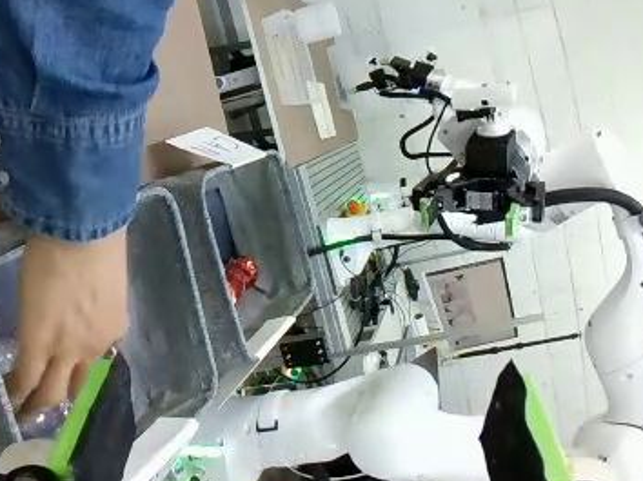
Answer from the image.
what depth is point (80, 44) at 27.8 cm
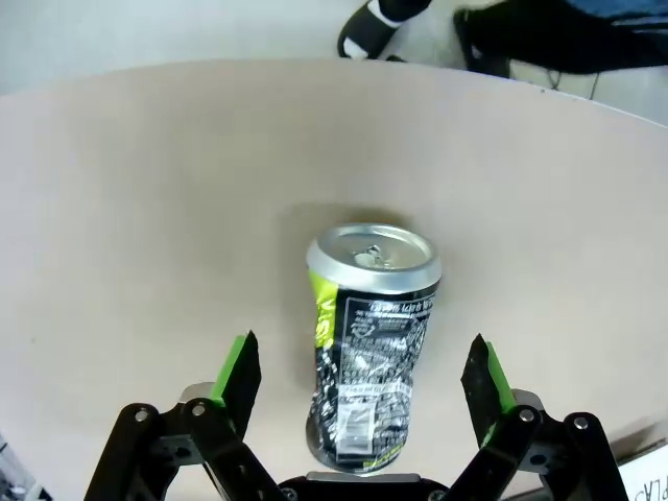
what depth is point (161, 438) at 8.7 cm
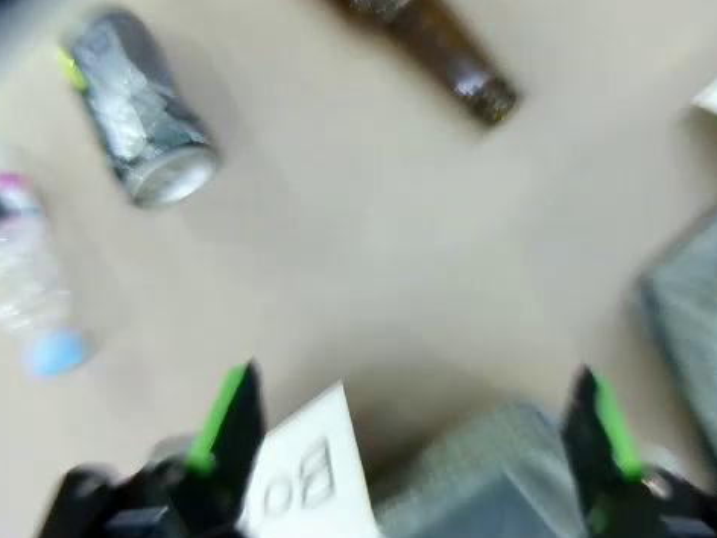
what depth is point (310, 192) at 29.6 cm
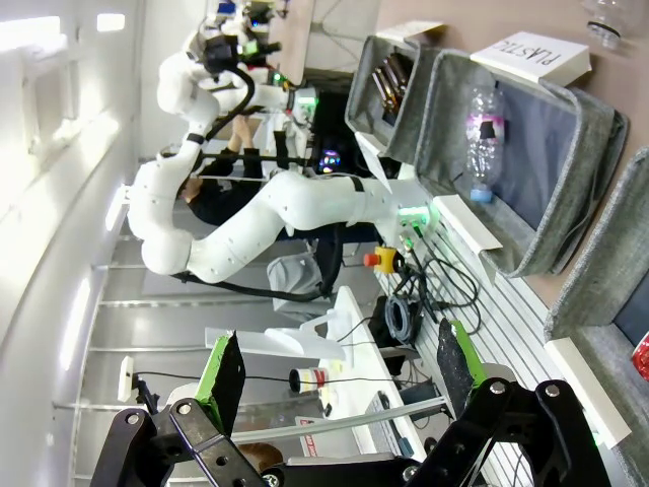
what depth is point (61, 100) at 246.7 cm
